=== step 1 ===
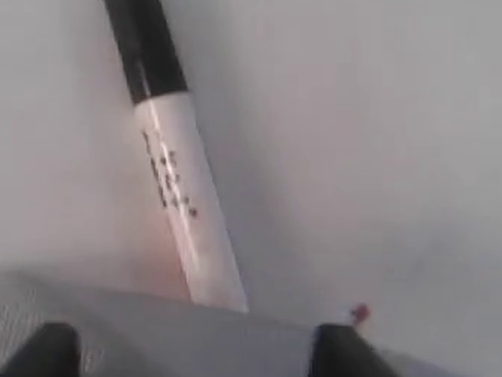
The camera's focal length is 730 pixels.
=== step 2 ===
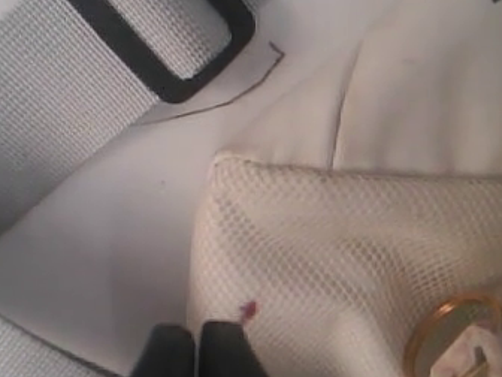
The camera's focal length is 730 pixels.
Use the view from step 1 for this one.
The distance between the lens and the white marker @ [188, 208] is 16.9 cm.
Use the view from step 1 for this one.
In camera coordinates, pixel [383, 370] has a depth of 10.3 cm.
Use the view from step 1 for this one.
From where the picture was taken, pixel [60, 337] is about 10.6 cm away.
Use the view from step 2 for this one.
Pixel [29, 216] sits 18.0 cm from the camera.
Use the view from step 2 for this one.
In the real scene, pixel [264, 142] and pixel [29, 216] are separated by 6.2 cm, point to point.
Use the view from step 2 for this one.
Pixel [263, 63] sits 17.9 cm from the camera.
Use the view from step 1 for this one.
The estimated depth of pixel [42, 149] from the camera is 16.7 cm.
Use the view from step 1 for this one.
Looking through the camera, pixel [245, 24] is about 19.5 cm away.
